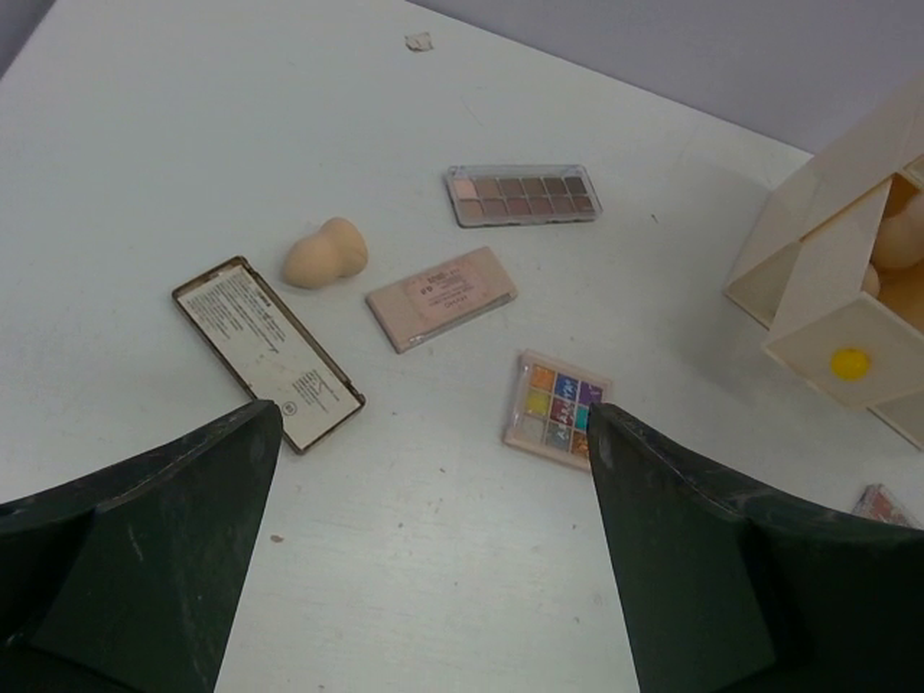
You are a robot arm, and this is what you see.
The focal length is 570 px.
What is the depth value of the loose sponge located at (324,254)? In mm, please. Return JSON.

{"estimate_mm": 361}

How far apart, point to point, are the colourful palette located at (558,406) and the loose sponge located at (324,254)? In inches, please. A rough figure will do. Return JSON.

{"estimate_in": 7}

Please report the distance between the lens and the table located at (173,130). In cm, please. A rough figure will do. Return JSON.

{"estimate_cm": 40}

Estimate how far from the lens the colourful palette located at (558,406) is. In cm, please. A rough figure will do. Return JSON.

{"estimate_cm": 40}

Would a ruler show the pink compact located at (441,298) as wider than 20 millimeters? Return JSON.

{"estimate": true}

